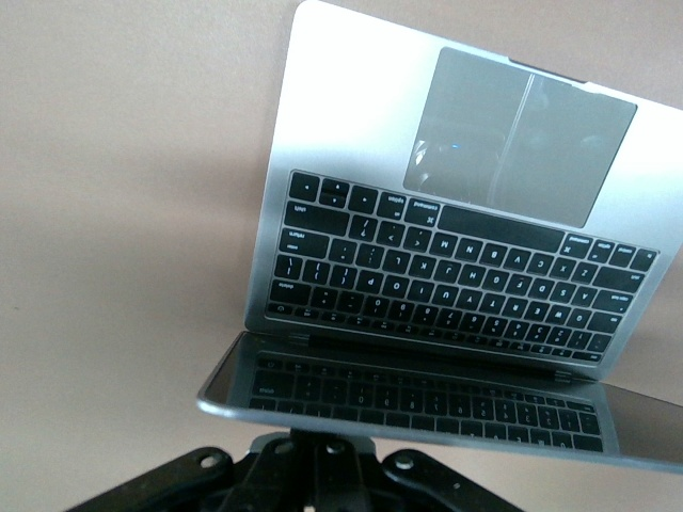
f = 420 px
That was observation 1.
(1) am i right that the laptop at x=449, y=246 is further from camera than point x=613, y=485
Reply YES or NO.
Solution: NO
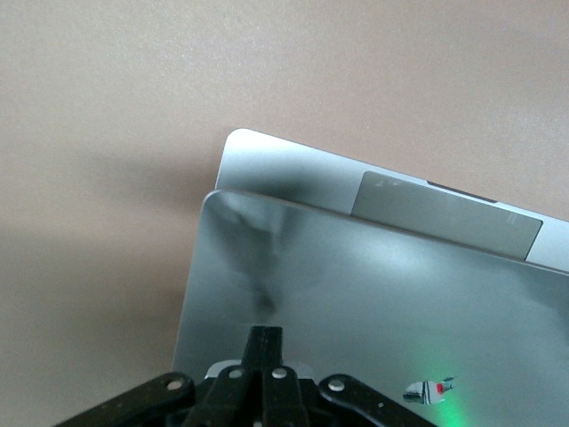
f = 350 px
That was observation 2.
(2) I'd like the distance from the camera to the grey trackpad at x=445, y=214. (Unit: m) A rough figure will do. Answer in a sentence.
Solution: The camera sees the grey trackpad at x=445, y=214 at a depth of 0.22 m.
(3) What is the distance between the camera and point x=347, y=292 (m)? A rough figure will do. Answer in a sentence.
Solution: Point x=347, y=292 appears at a camera distance of 0.21 m.
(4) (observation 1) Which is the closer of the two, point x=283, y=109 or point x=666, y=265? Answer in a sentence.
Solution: Of point x=283, y=109 and point x=666, y=265, nearest the camera position is point x=283, y=109.
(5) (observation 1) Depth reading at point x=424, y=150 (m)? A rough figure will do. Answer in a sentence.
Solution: Point x=424, y=150 has a depth from the camera of 0.26 m.
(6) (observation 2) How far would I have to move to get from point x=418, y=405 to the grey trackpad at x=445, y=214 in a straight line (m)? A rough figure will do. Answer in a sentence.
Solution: In the real scene, point x=418, y=405 and the grey trackpad at x=445, y=214 are separated by 0.14 m, point to point.
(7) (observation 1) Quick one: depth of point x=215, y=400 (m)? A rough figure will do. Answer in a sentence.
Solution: The distance from the camera to point x=215, y=400 is 0.18 m.
